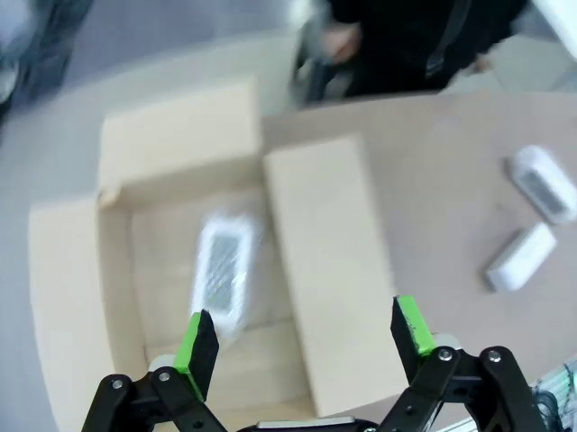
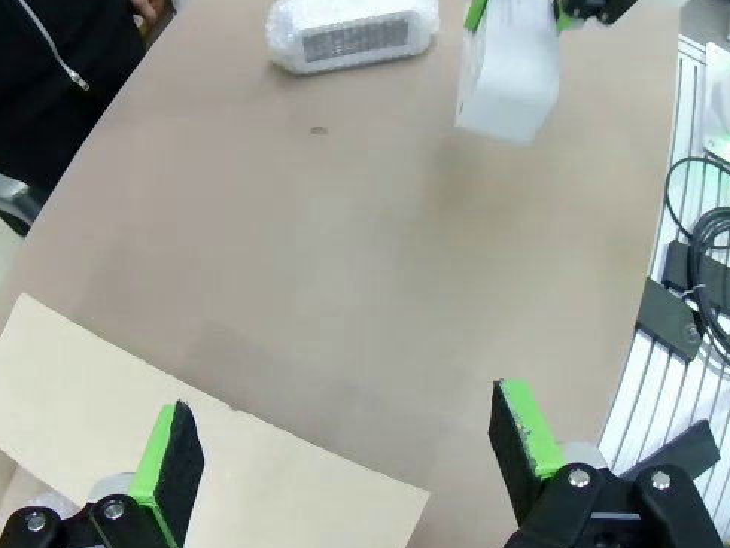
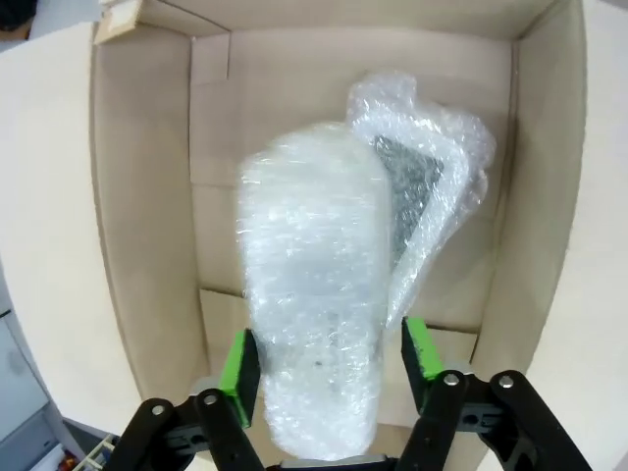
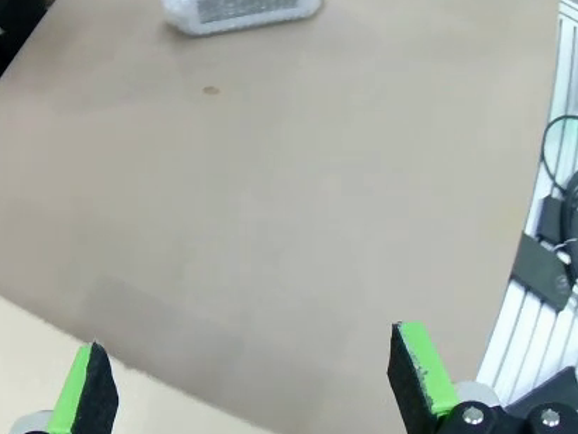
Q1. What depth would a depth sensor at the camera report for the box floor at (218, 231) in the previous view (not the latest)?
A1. 11.5 inches

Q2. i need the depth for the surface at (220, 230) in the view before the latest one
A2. 11.5 inches

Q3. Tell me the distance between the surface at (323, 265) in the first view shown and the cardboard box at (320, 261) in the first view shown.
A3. 0.2 inches

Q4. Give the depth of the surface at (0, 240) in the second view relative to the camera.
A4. 56.8 inches

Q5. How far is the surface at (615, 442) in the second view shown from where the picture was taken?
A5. 22.6 inches

